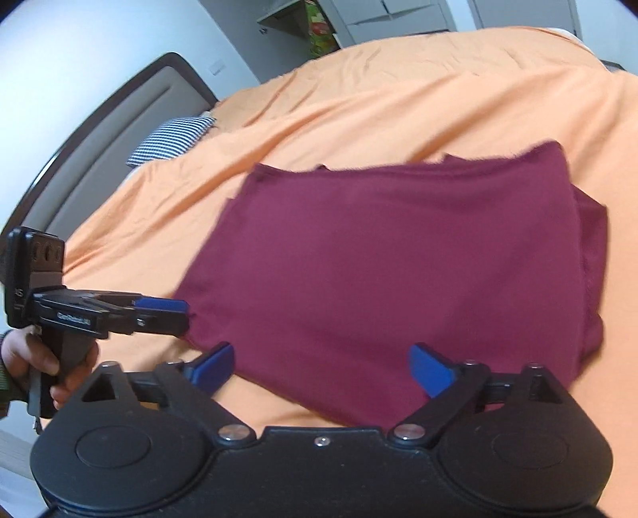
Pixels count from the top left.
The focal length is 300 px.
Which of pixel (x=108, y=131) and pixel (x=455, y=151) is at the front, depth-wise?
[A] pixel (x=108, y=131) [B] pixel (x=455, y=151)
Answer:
[B] pixel (x=455, y=151)
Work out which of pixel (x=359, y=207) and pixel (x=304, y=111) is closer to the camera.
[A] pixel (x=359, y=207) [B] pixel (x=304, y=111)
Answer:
[A] pixel (x=359, y=207)
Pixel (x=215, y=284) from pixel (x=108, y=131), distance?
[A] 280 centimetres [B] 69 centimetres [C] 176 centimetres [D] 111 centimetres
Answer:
[C] 176 centimetres
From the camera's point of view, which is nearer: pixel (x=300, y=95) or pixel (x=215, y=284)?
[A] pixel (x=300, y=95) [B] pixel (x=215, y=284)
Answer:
[B] pixel (x=215, y=284)
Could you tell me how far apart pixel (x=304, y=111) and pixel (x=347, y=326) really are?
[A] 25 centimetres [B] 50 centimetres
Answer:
[B] 50 centimetres
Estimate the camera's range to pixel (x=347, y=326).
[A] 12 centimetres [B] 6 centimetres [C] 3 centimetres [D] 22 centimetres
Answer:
[D] 22 centimetres
